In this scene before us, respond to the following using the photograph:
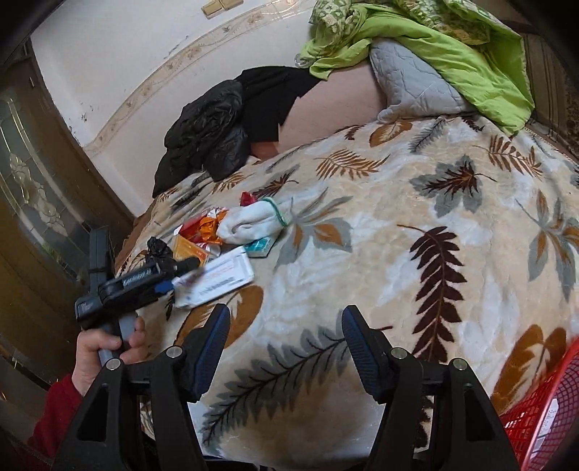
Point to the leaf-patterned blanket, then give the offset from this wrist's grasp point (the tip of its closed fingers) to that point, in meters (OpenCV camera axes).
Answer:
(416,261), offset (0.135, -0.025, 0.073)

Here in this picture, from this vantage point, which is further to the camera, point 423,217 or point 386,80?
point 386,80

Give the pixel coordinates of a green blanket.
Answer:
(434, 47)

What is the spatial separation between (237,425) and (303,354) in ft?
0.334

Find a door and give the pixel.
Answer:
(33, 174)

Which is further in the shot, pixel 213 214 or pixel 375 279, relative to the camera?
pixel 213 214

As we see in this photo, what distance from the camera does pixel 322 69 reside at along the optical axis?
0.537 metres

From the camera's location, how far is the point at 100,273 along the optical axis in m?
0.190

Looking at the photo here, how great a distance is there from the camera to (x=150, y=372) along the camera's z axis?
0.205ft

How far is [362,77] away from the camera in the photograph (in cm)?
50.9

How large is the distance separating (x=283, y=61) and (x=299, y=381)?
1.029 metres

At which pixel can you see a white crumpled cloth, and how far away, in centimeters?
(253, 221), 30.9 centimeters

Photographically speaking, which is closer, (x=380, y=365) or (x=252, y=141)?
(x=380, y=365)

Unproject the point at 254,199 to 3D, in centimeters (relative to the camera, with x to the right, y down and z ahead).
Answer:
(-5.3, -8.8, 37.5)

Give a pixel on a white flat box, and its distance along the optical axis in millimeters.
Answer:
(221, 277), 294 millimeters

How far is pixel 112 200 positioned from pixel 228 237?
1.145 metres

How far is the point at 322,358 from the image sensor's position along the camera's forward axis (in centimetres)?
18.1

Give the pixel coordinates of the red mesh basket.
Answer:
(543, 409)

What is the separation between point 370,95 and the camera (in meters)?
0.528

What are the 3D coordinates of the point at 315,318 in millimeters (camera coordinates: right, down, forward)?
(30, 68, 213)

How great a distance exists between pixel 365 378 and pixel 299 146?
0.642m

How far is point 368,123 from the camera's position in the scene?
552 mm

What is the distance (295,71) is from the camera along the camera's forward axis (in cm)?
58.3
